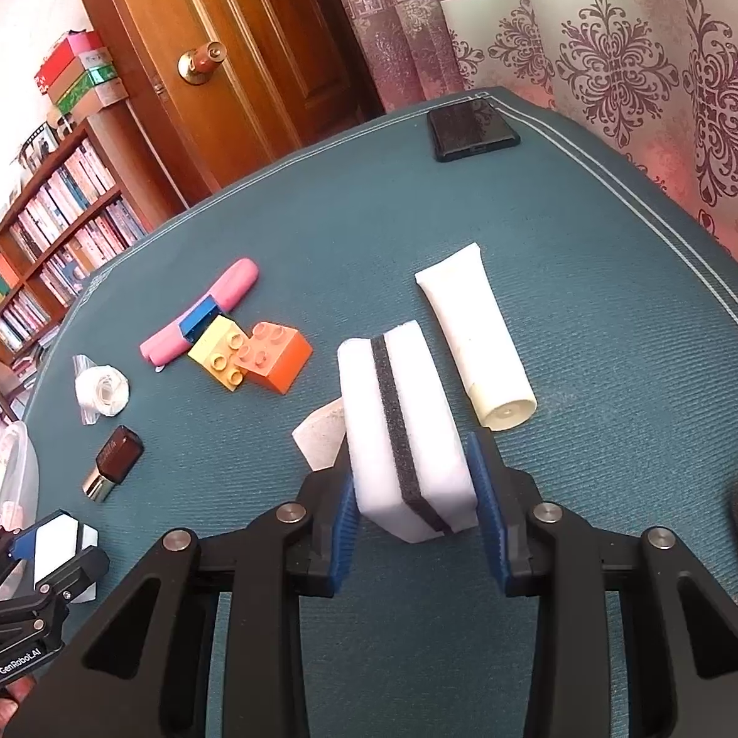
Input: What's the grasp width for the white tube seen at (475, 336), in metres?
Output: 0.025 metres.
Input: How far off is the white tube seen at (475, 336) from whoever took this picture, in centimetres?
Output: 15.5 centimetres.
